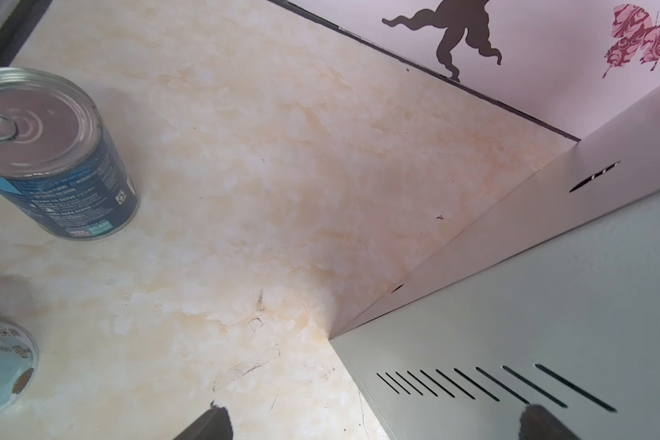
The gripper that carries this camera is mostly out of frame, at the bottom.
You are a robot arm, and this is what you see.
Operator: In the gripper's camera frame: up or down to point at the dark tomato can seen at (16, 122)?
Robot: up
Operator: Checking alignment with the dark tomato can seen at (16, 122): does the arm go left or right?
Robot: left
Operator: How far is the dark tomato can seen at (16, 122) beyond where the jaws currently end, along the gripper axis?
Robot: about 17.2 cm
